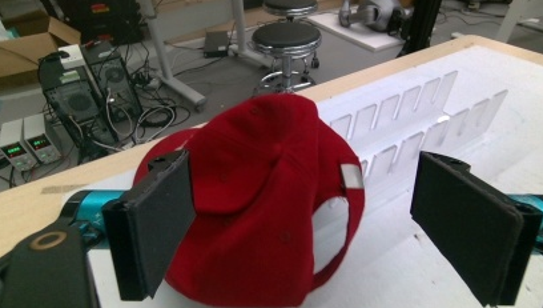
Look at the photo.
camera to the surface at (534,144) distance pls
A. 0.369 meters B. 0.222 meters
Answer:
A
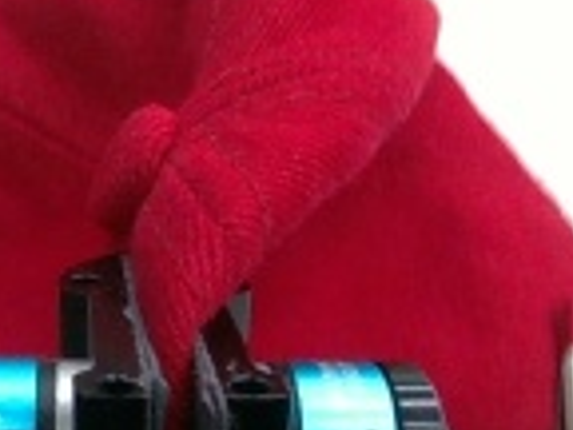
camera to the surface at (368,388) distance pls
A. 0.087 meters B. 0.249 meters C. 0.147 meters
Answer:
A
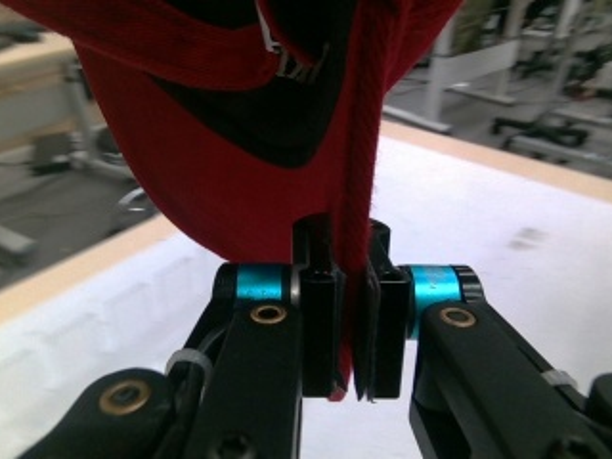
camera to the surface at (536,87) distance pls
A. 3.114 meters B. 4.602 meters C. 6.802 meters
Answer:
A
